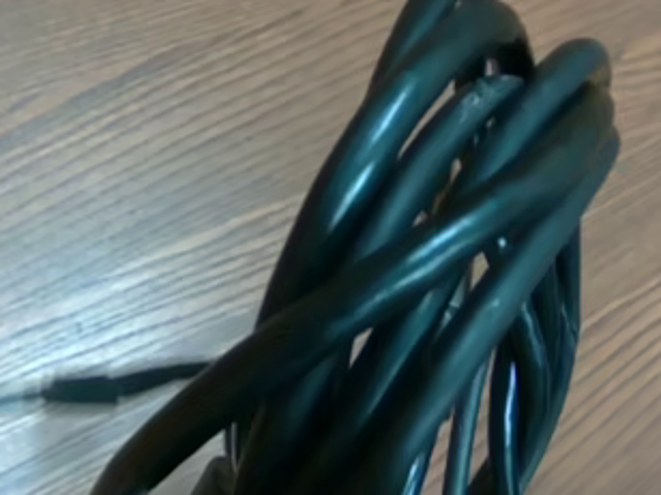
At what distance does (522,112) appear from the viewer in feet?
0.287

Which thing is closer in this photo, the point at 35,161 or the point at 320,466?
the point at 320,466

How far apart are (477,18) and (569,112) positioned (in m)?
0.017

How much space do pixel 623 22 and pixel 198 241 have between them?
0.413m

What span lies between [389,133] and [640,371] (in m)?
0.475

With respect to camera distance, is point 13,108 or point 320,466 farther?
point 13,108

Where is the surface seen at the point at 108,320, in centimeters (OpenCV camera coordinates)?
(-12.5, 4.1, 38.5)

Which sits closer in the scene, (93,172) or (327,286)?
(327,286)

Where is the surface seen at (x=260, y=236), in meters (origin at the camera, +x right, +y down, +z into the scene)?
(-0.044, -0.007, 0.430)

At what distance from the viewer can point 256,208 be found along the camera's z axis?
43.5cm

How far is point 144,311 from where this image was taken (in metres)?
0.393

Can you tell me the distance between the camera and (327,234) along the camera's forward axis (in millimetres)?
81

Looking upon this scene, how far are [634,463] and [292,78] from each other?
1.128 ft

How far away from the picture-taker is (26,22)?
420mm

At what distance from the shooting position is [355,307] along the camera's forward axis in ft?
0.249

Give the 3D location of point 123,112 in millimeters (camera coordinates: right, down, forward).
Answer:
(-128, -83, 423)

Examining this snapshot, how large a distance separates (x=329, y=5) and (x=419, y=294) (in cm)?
45.9

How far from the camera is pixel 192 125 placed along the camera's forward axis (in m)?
0.437

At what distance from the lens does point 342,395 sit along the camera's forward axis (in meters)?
0.082

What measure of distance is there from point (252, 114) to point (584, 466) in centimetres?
31.4

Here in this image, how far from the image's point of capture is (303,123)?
18.29 inches

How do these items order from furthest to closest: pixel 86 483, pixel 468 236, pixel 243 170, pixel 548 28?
pixel 548 28 > pixel 243 170 > pixel 86 483 > pixel 468 236

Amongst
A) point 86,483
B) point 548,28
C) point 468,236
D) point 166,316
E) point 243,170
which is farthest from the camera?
point 548,28
